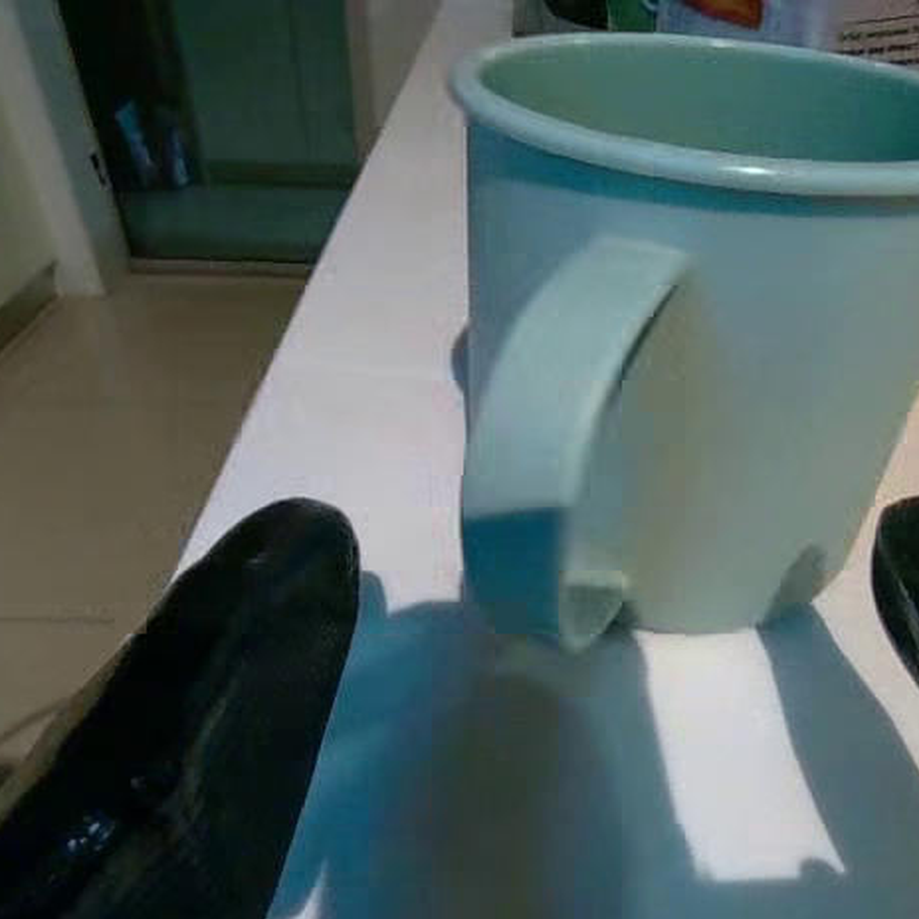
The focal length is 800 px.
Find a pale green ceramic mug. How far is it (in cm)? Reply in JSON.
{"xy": [717, 317], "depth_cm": 9.7}
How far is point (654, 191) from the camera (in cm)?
8.9
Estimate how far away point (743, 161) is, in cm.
8.6
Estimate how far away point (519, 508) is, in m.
0.081
